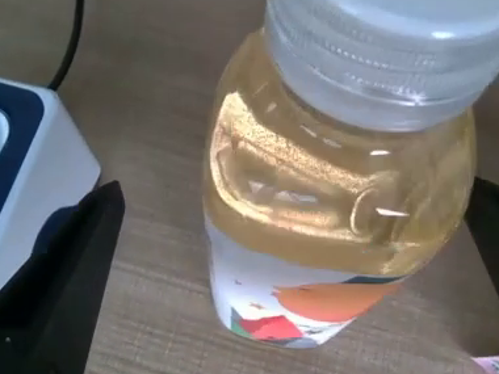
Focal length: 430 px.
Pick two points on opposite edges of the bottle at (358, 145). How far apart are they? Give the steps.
Actual size ≈ 5.7 cm
Endpoints: (218, 94), (471, 186)
Size in the image = sqrt((471 - 218)^2 + (186 - 94)^2) = 269 px
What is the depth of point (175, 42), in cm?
28.0
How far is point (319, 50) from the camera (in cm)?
6.2
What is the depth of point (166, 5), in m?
0.293
